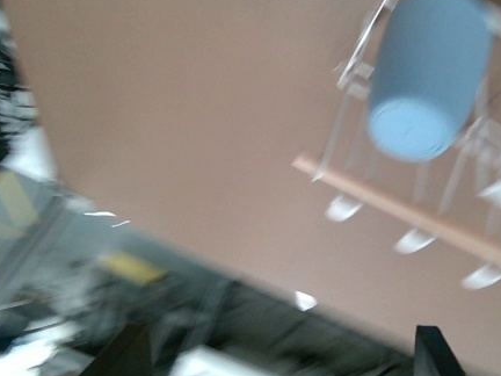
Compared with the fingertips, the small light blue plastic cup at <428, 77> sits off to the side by 7.9 cm to the right.
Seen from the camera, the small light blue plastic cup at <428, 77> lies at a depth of 26.2 cm.
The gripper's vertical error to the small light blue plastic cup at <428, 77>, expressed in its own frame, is 11.5 cm up.
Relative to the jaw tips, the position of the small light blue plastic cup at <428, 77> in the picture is higher.
